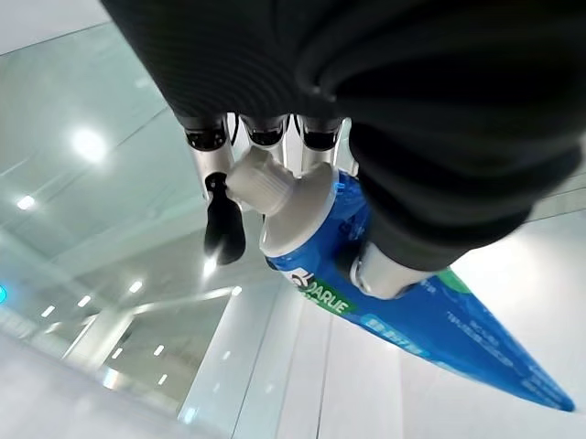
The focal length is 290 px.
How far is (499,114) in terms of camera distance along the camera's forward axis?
0.144ft

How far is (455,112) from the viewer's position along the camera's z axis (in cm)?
4.5

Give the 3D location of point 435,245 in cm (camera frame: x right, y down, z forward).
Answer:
(3.2, 0.2, 6.7)

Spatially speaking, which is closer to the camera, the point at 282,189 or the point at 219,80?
the point at 219,80

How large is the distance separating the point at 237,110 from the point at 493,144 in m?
0.06

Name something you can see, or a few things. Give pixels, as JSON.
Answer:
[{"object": "tube", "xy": [431, 321]}]

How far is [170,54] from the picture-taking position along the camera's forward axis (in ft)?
0.20

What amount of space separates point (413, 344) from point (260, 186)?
0.361ft

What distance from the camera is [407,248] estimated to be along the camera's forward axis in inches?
2.87

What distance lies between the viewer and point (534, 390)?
147 mm

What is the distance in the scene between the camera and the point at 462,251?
0.226 ft

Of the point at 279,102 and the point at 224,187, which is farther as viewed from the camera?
the point at 224,187

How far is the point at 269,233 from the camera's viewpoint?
12.4 centimetres

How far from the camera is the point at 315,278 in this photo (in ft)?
0.41

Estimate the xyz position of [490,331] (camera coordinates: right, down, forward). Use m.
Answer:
(0.099, 0.048, 0.146)

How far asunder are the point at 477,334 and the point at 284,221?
112mm

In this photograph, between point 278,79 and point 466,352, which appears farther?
point 466,352
